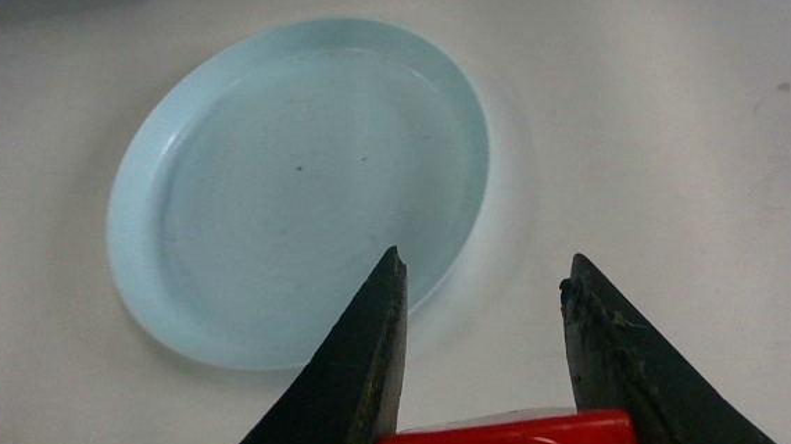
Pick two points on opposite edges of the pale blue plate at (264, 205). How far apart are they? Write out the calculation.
True span ~ 18.4 cm
Endpoints: (114, 279), (479, 101)
Apparent span = sqrt((479 - 114)**2 + (279 - 101)**2) = 406 px
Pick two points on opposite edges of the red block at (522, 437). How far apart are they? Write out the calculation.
True span ~ 3.0 cm
Endpoints: (386, 437), (634, 437)
Apparent span = 634 - 386 = 248 px
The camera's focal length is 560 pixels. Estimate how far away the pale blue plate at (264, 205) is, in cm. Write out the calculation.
Distance from the camera = focal length * true span / apparent span = 560 * 18.4 / 406 = 25.4 cm
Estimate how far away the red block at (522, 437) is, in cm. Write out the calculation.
Distance from the camera = focal length * true span / apparent span = 560 * 3.0 / 248 = 6.8 cm
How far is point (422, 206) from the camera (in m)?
0.258
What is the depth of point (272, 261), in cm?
25.6
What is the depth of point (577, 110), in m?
0.279
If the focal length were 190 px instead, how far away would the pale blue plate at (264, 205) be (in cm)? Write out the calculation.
Distance from the camera = focal length * true span / apparent span = 190 * 18.4 / 406 = 8.6 cm
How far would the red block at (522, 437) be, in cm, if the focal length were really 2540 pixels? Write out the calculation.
Distance from the camera = focal length * true span / apparent span = 2540 * 3.0 / 248 = 30.7 cm
